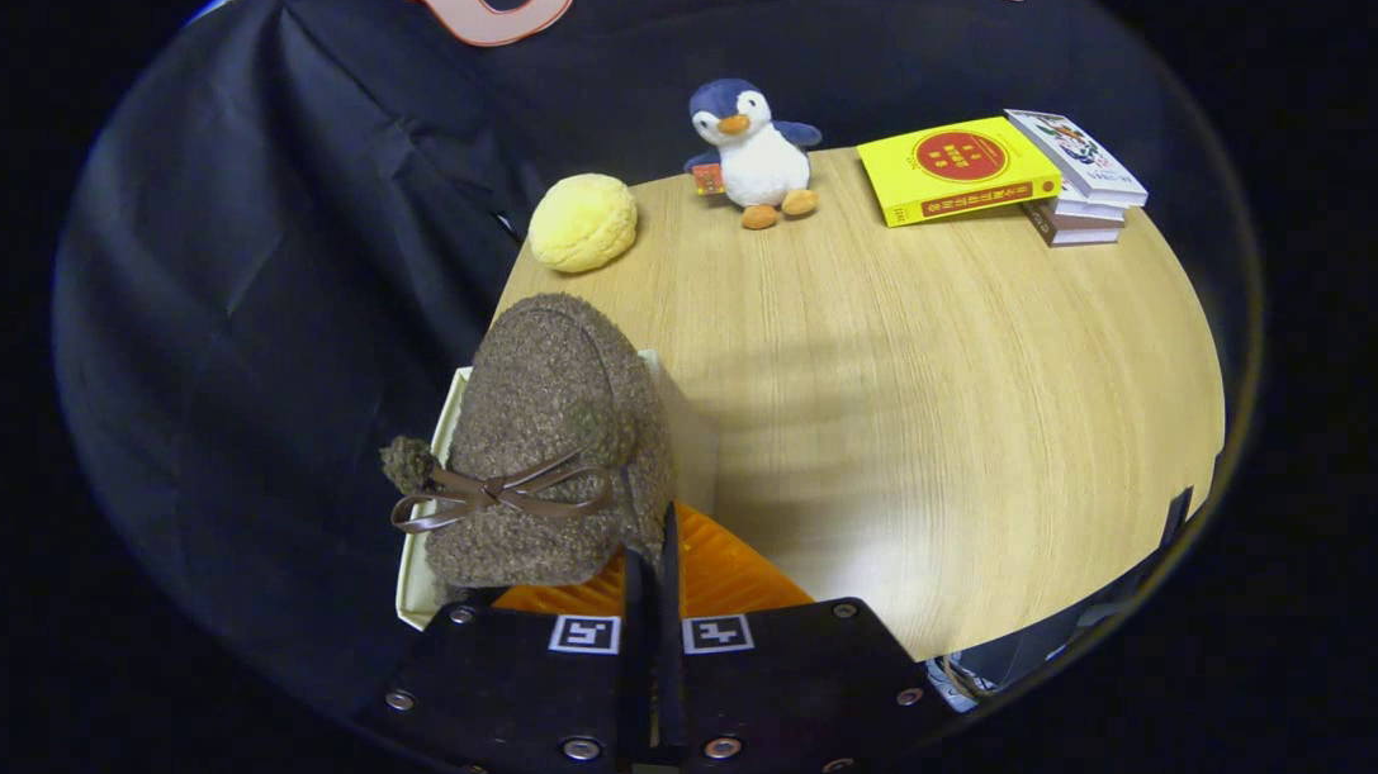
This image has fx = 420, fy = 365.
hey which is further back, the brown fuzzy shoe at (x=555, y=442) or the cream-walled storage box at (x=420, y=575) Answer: the cream-walled storage box
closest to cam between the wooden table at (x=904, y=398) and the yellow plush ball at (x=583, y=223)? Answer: the wooden table
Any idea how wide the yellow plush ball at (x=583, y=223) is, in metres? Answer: ~0.150m
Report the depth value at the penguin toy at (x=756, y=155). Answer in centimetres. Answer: ~46.5cm
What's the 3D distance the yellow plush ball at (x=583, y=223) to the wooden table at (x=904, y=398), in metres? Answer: ~0.449m
